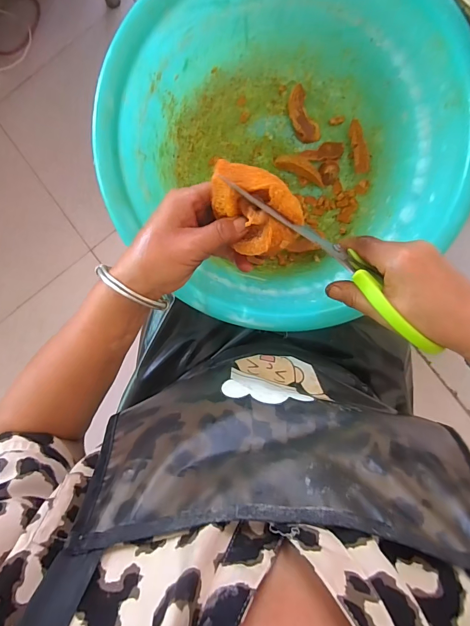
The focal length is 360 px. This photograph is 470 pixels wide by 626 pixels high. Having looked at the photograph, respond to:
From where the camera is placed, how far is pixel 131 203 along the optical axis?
1.330 ft

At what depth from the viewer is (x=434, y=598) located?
0.21 m

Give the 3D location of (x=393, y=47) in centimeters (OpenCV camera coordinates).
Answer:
(19.3, -32.5, 41.3)

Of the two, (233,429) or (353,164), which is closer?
(233,429)

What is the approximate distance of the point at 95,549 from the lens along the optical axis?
0.702 ft

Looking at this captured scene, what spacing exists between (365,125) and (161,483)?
1.763ft

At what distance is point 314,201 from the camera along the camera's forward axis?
1.782 feet

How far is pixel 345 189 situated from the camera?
546 millimetres

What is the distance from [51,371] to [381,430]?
0.28 meters

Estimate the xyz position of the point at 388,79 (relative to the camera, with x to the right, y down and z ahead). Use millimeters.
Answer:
(202, -309, 448)

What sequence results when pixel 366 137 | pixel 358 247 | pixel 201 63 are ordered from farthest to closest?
pixel 366 137
pixel 201 63
pixel 358 247

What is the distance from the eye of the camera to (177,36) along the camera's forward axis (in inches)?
15.52

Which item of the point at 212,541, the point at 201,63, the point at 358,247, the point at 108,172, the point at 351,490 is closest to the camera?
the point at 212,541

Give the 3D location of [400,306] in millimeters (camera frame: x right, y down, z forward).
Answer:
(136, -7, 301)

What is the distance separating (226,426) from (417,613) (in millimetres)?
144

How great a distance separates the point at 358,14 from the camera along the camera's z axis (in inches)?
15.74

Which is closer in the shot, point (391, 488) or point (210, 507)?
point (210, 507)

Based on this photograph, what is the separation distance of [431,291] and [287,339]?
25.7 centimetres

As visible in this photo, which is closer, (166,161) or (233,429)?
(233,429)

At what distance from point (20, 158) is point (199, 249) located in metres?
1.24

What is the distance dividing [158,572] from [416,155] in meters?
0.51

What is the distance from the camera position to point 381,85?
1.520 ft

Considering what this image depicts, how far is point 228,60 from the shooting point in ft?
1.56
